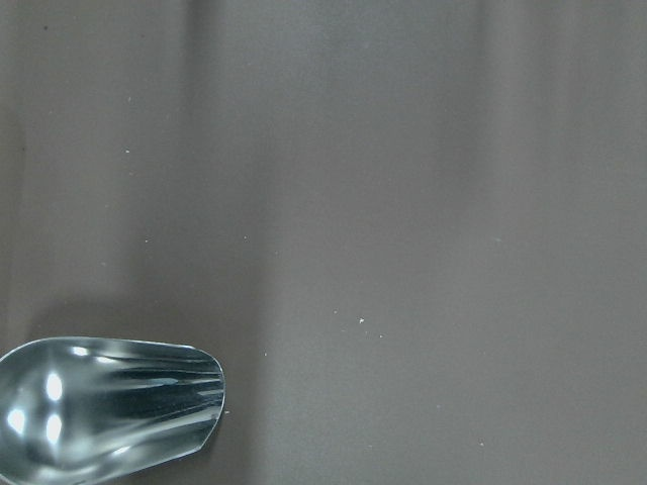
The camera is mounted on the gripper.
viewer distance to the metal scoop at column 112, row 409: 31.4 cm.
distance from camera to point column 340, row 277: 32.7 cm.
Euclidean distance the metal scoop at column 112, row 409 to point column 622, row 465: 35.4 cm.
camera depth of point column 298, row 320: 32.8 cm.
3D distance between point column 307, row 52 and point column 340, row 277: 15.9 cm.
point column 183, row 374 camera distance: 32.0 cm.
measured depth of point column 622, row 465: 32.6 cm.
